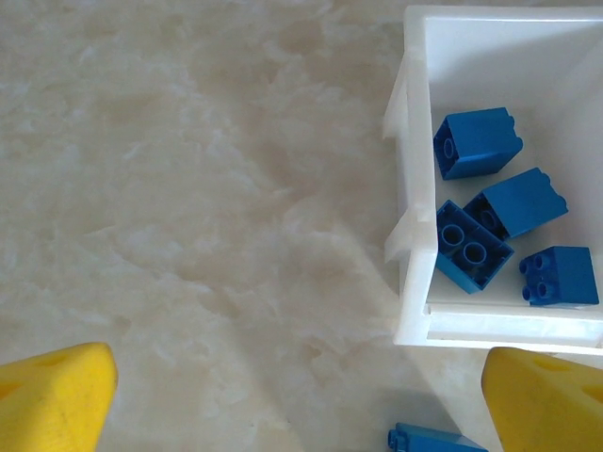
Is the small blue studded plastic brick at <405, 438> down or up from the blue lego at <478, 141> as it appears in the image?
down

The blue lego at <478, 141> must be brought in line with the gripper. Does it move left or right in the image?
left

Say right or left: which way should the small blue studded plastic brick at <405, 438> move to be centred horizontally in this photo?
left

